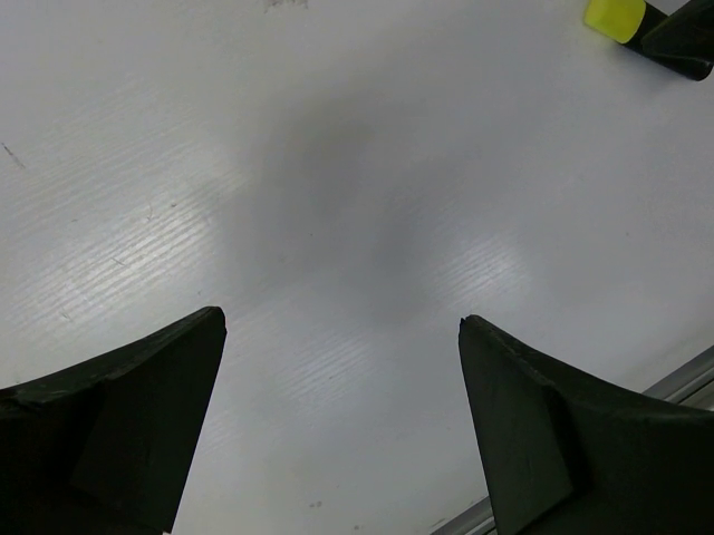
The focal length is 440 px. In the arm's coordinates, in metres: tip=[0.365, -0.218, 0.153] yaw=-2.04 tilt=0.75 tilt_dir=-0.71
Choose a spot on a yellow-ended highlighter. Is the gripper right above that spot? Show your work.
Yellow-ended highlighter: pixel (626, 21)
Spot straight below the gripper: (301, 263)
Error right in the image ~ 0.208 m
Error up in the image ~ 0.157 m
Image right, in the arm's axes = (cos(yaw), sin(yaw)) = (cos(-2.04), sin(-2.04)) = (-0.452, -0.892)
Image up, in the arm's axes = (-sin(yaw), cos(yaw)) = (0.892, -0.452)
Move = error right * image right + error up * image up = 0.208 * (-0.452, -0.892) + 0.157 * (0.892, -0.452) = (0.046, -0.257) m
Goal = tip + move = (0.365, -0.218) + (0.046, -0.257) = (0.411, -0.475) m
Distance to move = sqrt(0.046**2 + (-0.257)**2) = 0.261 m
Lined up (within 0.02 m)? 0.261 >= 0.02, so no
